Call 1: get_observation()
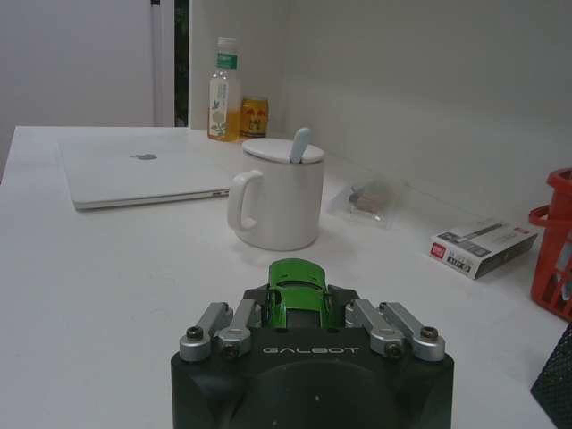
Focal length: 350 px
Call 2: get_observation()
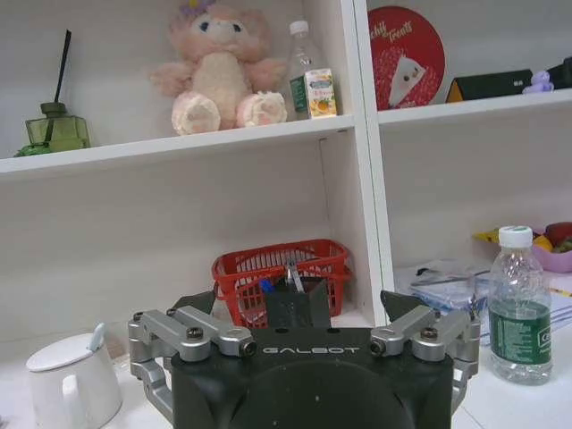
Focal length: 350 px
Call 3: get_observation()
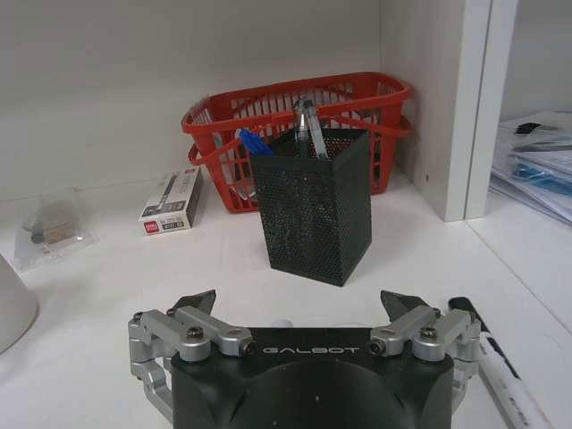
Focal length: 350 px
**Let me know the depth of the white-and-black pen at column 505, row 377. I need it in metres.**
0.187

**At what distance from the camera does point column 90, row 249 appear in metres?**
0.401

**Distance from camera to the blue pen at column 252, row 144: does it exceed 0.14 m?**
yep

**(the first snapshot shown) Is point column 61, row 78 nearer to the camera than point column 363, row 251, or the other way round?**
point column 363, row 251

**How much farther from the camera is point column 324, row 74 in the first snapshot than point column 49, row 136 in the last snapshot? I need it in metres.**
0.233

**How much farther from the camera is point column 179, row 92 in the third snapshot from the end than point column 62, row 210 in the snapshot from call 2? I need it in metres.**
1.487

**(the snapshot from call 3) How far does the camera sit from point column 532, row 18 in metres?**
0.464

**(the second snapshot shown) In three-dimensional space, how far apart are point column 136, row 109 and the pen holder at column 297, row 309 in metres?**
0.520

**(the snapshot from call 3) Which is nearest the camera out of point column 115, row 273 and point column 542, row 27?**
point column 115, row 273

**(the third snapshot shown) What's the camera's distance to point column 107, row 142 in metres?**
0.537

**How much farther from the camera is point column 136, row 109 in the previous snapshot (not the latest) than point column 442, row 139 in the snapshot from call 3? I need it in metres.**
0.385

